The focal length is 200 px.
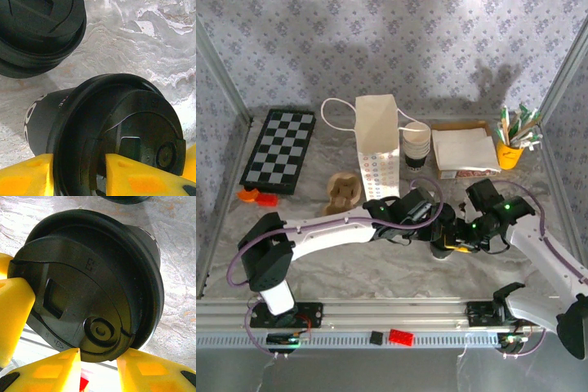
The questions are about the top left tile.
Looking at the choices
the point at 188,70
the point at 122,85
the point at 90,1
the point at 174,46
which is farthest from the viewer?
the point at 188,70

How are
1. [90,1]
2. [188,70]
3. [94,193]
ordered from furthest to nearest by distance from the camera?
[188,70] > [90,1] > [94,193]

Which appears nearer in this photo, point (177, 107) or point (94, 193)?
point (94, 193)

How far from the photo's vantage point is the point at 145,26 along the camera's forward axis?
0.913 ft

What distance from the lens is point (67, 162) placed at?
0.09m

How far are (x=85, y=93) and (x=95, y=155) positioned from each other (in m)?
0.03

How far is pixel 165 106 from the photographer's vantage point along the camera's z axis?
11.7 centimetres

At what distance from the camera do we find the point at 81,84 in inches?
4.33

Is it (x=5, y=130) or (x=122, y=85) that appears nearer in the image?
(x=122, y=85)

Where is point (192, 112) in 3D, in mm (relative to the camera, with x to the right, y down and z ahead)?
(151, 23, 346)

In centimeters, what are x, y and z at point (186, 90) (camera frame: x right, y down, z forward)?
(13.8, -1.2, 33.4)

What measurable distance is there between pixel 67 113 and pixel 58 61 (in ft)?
0.22

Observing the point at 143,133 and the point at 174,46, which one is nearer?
the point at 143,133

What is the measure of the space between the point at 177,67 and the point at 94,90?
248mm

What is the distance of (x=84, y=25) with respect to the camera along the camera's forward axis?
0.17m

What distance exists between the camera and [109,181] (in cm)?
8.0

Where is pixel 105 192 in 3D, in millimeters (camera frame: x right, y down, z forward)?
(3, 43, 95)

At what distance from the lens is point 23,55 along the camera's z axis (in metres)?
0.13

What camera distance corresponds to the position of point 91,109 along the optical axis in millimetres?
100

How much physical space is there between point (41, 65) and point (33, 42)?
24mm

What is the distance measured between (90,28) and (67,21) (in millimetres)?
93

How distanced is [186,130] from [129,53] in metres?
0.16

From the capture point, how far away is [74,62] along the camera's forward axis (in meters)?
0.22
